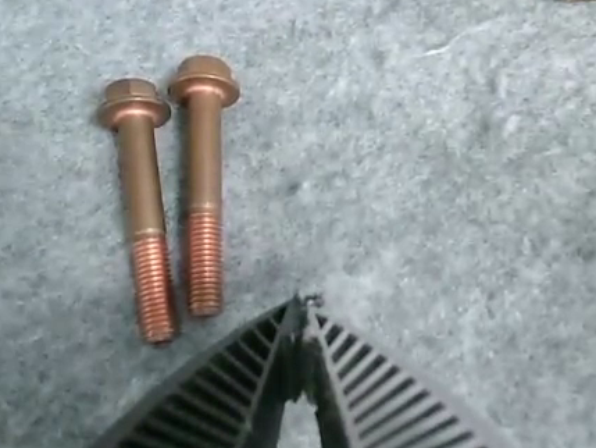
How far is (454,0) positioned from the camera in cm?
19.9

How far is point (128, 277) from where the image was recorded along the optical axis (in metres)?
0.175

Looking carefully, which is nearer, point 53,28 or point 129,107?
point 129,107

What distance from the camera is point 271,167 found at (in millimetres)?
183

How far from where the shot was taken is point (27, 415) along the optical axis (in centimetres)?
16.5

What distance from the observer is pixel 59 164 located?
0.189 metres

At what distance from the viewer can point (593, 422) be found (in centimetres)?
15.1

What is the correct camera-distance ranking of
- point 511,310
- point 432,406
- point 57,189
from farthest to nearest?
1. point 57,189
2. point 511,310
3. point 432,406

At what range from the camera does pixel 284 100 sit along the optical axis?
0.627 feet

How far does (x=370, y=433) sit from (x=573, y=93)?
136 millimetres

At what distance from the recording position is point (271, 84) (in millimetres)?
194

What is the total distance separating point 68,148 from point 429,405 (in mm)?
140

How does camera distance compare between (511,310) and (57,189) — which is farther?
(57,189)

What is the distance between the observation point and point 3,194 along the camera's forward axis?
18.7 cm

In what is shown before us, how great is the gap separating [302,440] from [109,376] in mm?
53

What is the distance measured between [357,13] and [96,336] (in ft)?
0.409

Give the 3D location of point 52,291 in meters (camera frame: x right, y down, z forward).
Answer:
(-0.066, 0.018, 0.176)

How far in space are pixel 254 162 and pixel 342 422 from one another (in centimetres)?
10.5

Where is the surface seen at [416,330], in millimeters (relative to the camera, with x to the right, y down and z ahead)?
(31, 28, 163)

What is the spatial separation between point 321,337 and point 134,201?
8.4 cm

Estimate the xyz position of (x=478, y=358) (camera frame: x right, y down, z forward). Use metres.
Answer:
(0.046, 0.034, 0.159)

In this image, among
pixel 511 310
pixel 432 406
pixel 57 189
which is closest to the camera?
pixel 432 406

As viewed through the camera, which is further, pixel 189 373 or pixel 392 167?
pixel 392 167
